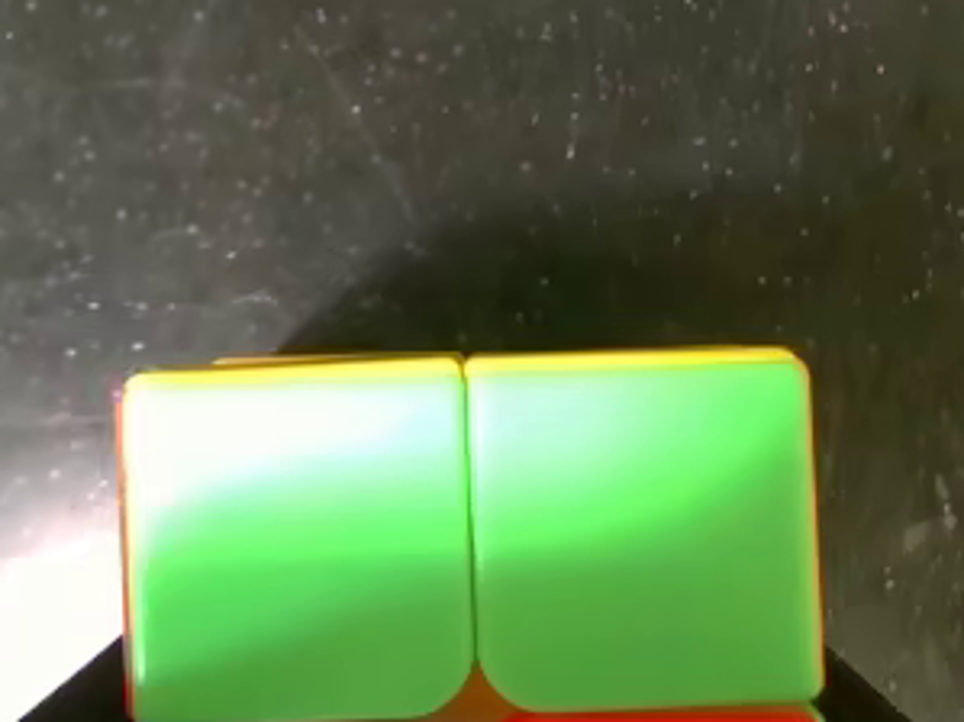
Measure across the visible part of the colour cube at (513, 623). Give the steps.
Actual span: about 5.2 cm
Endpoints: (126, 630), (819, 619)
Span in the image = sqrt((819 - 126)^2 + (630 - 619)^2) = 693 px
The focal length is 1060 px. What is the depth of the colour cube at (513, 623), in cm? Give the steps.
Depth = focal length * actual span / span in the image = 1060 * 5.2 / 693 = 8.0 cm
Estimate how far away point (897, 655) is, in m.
0.127
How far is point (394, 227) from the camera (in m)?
0.129
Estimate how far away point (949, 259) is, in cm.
12.8
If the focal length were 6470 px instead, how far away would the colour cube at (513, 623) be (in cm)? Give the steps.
Depth = focal length * actual span / span in the image = 6470 * 5.2 / 693 = 48.5 cm
